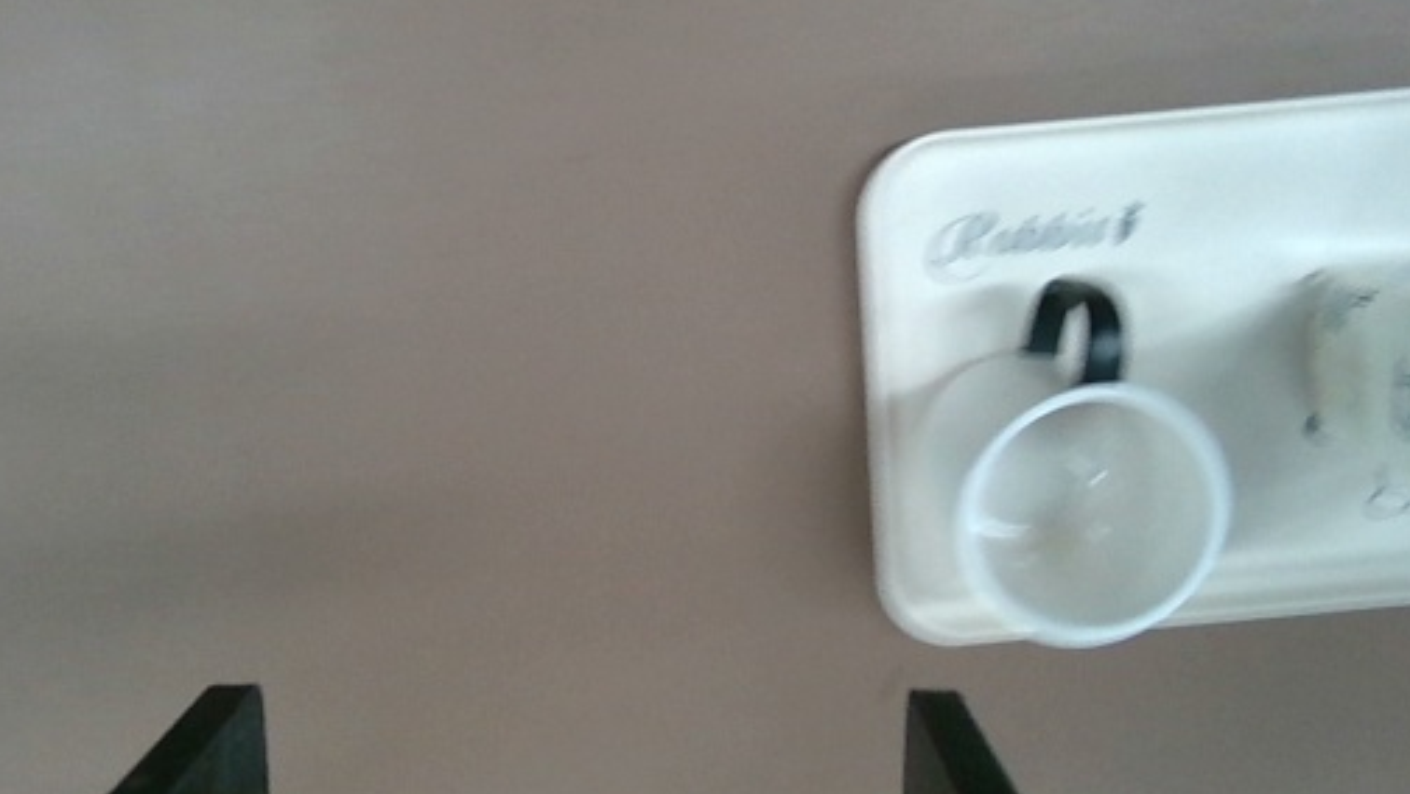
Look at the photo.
Prompt: A horizontal line sweeps down the photo from the top edge. Which of the cup or the black handle does it touch first? Answer in JSON.
Response: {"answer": "the black handle"}

Prompt: In a left-to-right mirrored copy of this picture, which half holds the black handle: right or left? Answer in JSON.
Response: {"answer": "left"}

